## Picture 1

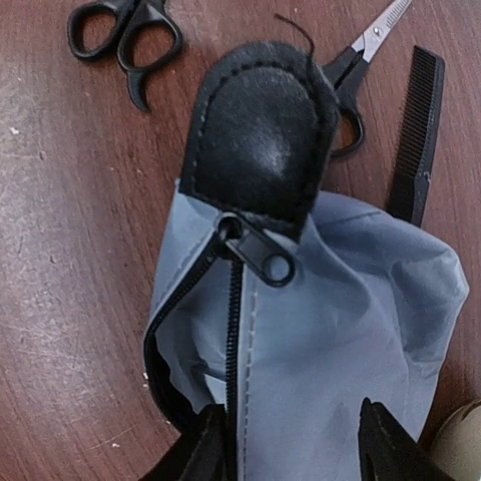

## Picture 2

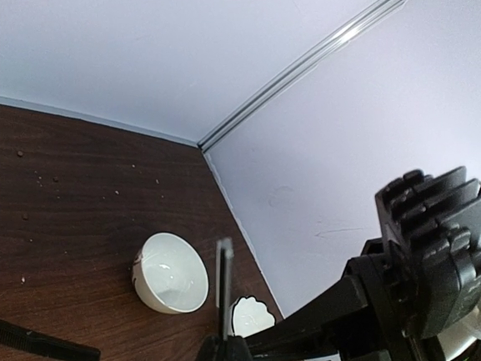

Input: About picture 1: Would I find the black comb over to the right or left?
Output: Right.
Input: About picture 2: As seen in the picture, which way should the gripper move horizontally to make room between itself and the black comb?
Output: Right.
